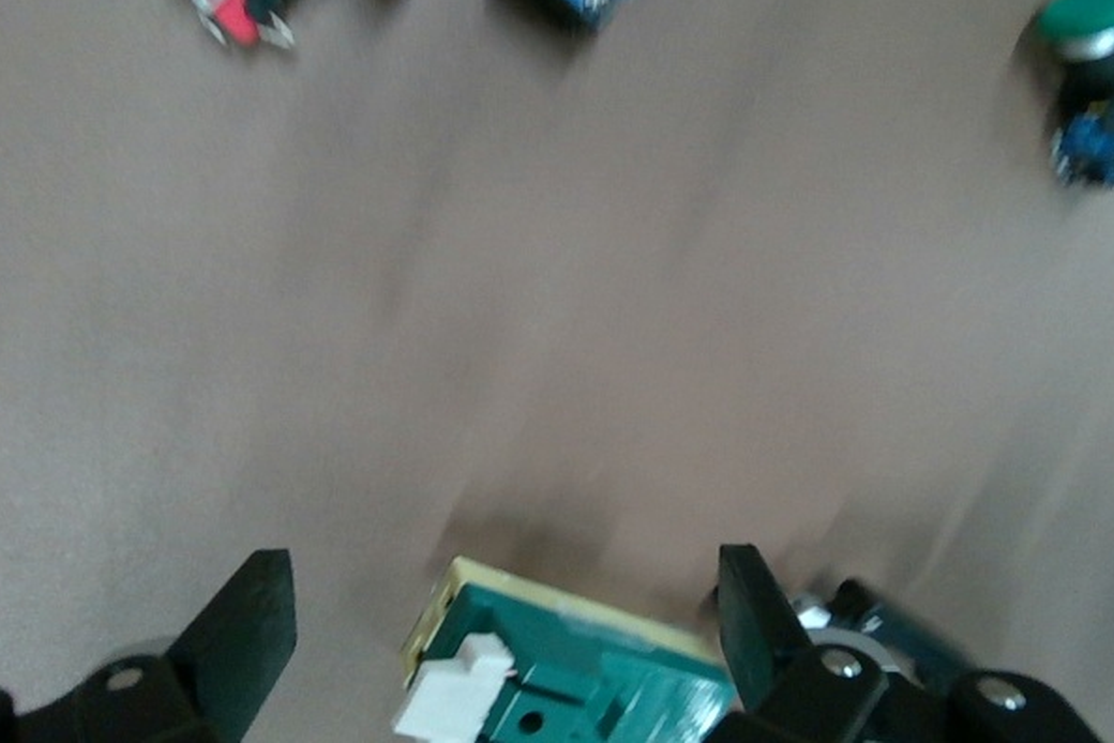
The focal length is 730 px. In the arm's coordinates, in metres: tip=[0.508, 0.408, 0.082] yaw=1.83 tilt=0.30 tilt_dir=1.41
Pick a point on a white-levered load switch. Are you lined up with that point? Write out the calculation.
White-levered load switch: at (587, 689)
Spot straight below the gripper: (448, 413)
Error right in the picture ≈ 0.034 m
Error up in the picture ≈ -0.082 m
Picture right, in the arm's axes = (cos(yaw), sin(yaw)) = (cos(1.83), sin(1.83)) = (-0.256, 0.967)
Picture up, in the arm's axes = (-sin(yaw), cos(yaw)) = (-0.967, -0.256)
Move = error right * picture right + error up * picture up = 0.034 * (-0.256, 0.967) + (-0.082) * (-0.967, -0.256) = (0.071, 0.054) m
Goal = tip + move = (0.508, 0.408) + (0.071, 0.054) = (0.579, 0.462) m
Length of the move = sqrt(0.071^2 + 0.054^2) = 0.089 m
Lined up (within 0.02 m)? 0.089 >= 0.02, so no
